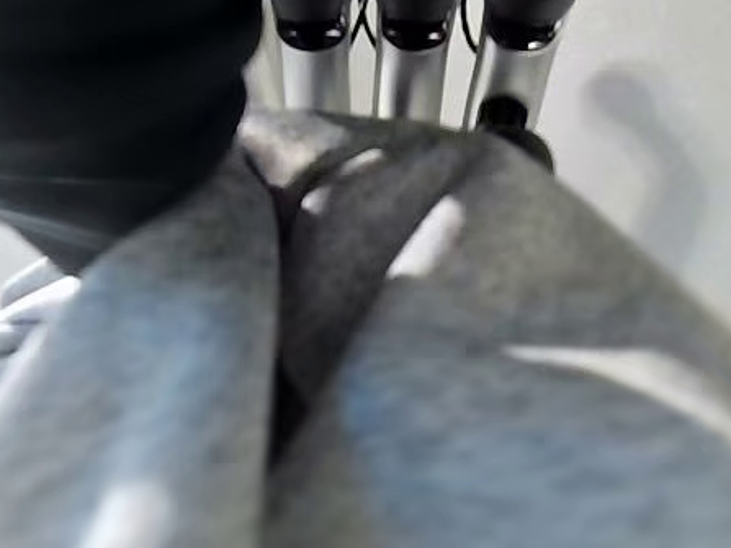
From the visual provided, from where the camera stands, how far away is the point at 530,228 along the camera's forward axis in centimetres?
7.8

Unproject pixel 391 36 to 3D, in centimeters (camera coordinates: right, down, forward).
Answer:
(0.6, -5.8, 12.3)

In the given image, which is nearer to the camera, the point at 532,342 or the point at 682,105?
the point at 532,342

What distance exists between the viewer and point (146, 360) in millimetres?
62

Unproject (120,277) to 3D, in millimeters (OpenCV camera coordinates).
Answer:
(-33, 0, 70)

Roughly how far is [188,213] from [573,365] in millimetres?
57

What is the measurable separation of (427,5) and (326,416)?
92 millimetres

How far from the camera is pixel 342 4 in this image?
115 mm

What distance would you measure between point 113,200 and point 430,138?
0.052 meters

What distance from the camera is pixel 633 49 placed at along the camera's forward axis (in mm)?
336

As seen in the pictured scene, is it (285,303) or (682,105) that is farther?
(682,105)

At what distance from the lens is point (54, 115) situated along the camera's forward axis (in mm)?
57

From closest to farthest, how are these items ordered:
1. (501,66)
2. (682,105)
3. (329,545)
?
1. (329,545)
2. (501,66)
3. (682,105)

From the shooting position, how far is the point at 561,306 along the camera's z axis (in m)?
0.073

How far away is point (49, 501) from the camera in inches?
2.04

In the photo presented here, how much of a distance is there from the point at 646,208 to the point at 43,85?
0.366 meters

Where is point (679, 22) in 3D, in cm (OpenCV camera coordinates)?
(19.8, -15.9, 32.1)

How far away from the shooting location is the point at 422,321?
71mm

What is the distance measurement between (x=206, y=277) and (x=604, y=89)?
0.358 meters

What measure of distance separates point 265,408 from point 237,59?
4.2 cm

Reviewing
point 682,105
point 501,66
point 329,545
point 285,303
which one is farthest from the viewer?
point 682,105

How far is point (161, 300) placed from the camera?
0.068m

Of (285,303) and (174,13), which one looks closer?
(174,13)
